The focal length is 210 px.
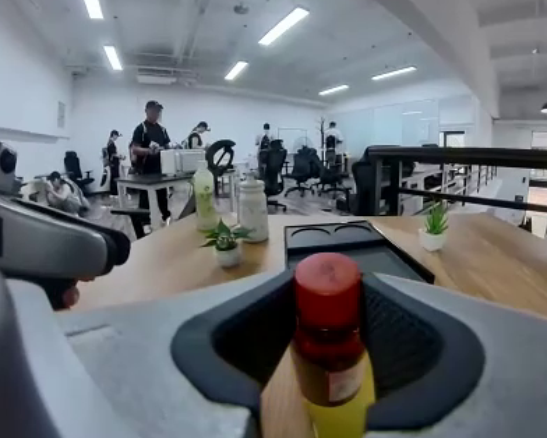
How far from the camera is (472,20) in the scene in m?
1.403

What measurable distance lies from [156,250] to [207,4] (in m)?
4.033

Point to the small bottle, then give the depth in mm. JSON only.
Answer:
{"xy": [330, 361], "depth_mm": 99}

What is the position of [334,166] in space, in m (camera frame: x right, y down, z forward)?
(1.165, -1.011, 3.913)

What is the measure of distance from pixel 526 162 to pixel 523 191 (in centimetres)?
687.0

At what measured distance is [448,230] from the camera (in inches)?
19.72

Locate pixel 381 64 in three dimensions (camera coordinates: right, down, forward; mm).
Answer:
(2461, -3707, 3736)

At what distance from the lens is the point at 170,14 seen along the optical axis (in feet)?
8.649

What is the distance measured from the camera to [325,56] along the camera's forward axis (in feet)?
13.263

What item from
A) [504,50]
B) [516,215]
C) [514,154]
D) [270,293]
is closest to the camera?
[270,293]

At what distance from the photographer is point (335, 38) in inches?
127.57

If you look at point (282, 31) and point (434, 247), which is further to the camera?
point (282, 31)

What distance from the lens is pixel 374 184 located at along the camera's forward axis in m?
1.160

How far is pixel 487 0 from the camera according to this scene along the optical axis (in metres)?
0.971

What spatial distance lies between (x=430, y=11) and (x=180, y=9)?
383.0 centimetres

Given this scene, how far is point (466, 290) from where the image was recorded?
27.9cm

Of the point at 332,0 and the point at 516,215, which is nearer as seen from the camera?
the point at 332,0

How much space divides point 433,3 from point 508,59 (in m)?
3.710
